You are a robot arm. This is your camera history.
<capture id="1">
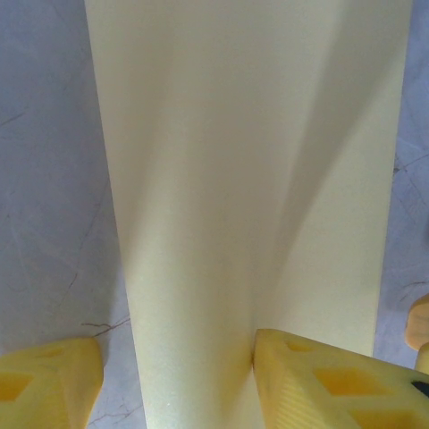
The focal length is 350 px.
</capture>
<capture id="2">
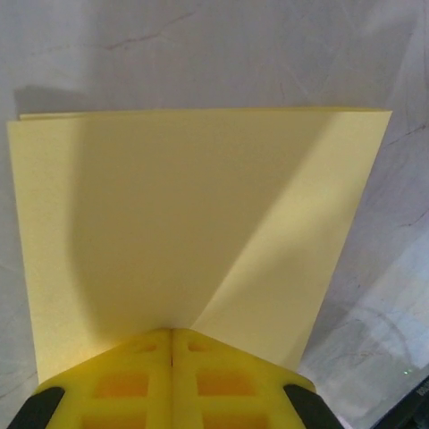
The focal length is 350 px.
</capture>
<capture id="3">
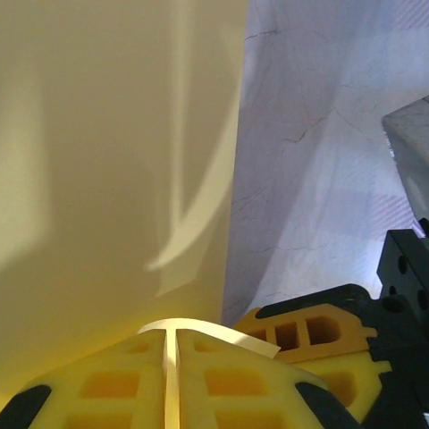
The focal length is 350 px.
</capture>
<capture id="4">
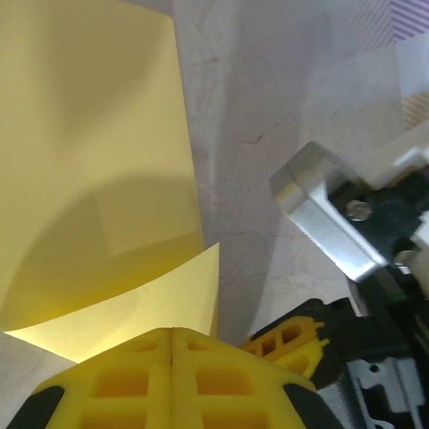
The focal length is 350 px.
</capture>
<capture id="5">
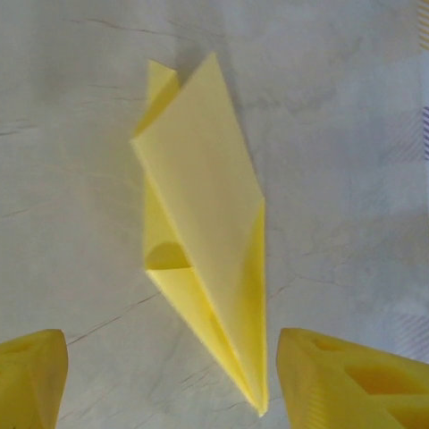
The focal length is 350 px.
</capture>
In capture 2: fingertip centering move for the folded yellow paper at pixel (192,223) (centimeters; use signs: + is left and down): (-0.5, -3.7)
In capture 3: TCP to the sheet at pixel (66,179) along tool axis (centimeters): 0.7
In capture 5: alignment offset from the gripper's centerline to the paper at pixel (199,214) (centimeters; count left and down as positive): (-1.3, -0.7)
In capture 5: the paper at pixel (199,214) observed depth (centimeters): 14.8
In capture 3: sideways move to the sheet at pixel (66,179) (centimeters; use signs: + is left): +2.4
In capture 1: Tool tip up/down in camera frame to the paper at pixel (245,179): up
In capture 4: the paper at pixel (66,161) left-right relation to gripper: left
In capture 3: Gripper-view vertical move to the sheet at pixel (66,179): up
